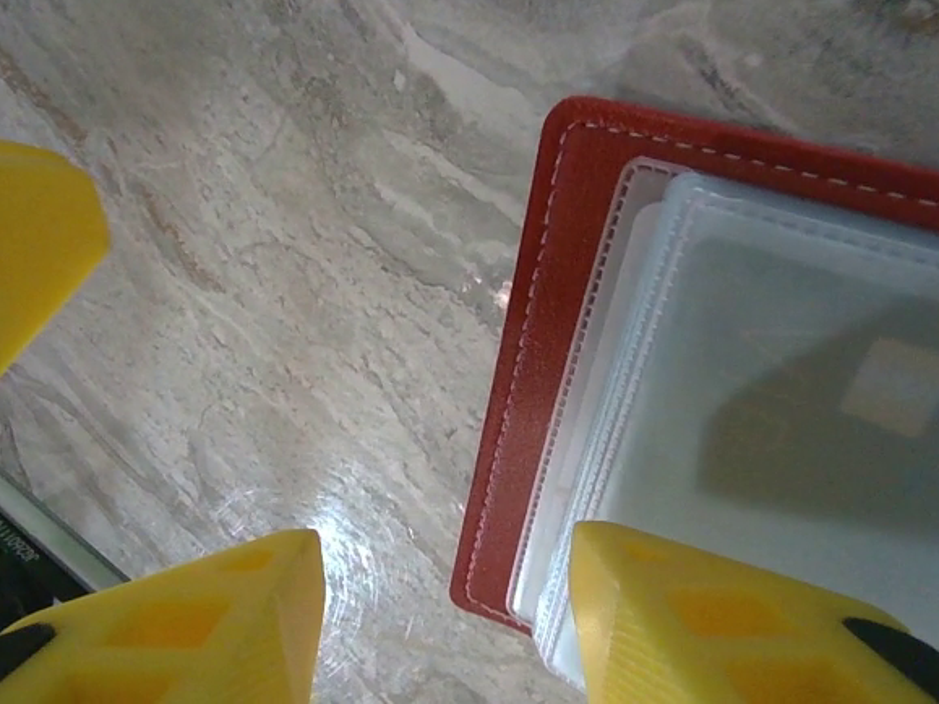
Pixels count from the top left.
Which way and how far, horizontally and vertically, to line the fingers up with the red card holder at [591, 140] in mm?
19 millimetres right, then 57 millimetres up
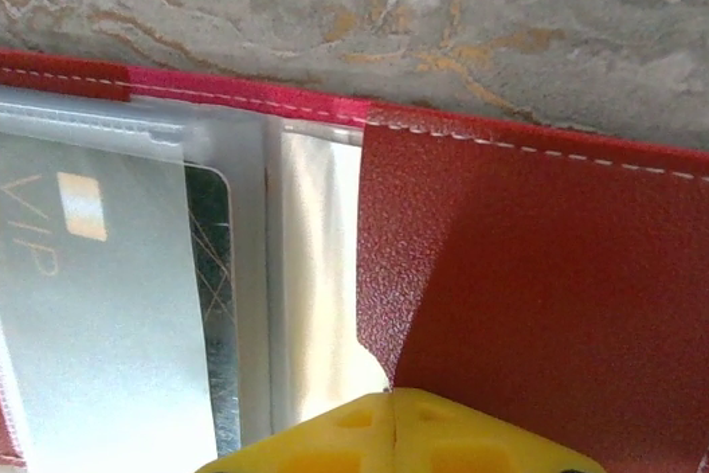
Which way and how far, horizontally and vertically, to line the fingers up with the bare red leather at [600, 293] in mm?
29 millimetres right, then 30 millimetres up
